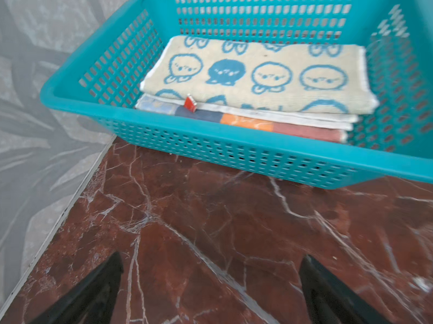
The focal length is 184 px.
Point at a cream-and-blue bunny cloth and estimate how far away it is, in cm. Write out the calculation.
Location: (260, 76)
Endpoints: (152, 69), (368, 81)
Size in the image = sqrt((368 - 152)^2 + (81 - 69)^2) = 216 px
Real size: about 26.3 cm
Depth = focal length * real size / size in the image = 184 * 26.3 / 216 = 22.4 cm
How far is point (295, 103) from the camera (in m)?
0.192
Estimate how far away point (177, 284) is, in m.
0.180
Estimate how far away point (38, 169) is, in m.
0.251
